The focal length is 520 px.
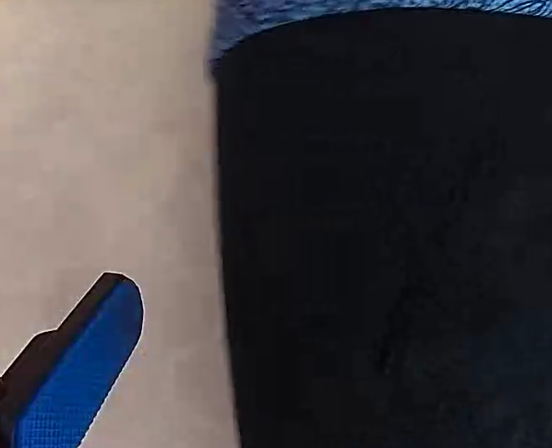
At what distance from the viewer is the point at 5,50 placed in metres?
0.137

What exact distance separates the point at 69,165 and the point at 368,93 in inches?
3.53

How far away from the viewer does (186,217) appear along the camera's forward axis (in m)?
0.155

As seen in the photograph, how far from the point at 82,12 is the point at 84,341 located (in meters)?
0.102

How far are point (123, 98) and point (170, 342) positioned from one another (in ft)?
0.243

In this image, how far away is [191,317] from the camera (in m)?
0.155

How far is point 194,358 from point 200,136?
0.221ft

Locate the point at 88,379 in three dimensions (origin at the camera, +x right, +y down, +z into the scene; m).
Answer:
(-0.037, 0.031, 0.094)

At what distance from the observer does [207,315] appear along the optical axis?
15.6 centimetres

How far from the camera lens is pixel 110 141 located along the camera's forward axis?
0.148m

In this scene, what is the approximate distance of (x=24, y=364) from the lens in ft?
0.271

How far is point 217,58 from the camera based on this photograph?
14.8cm

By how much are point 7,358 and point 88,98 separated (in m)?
0.084

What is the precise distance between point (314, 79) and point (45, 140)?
0.082m

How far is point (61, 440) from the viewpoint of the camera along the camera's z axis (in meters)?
0.082

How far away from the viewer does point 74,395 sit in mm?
88

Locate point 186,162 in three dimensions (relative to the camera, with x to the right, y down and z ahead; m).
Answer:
(-0.027, -0.018, 0.154)

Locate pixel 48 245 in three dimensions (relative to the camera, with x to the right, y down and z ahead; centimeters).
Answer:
(-6.8, 0.9, 14.5)
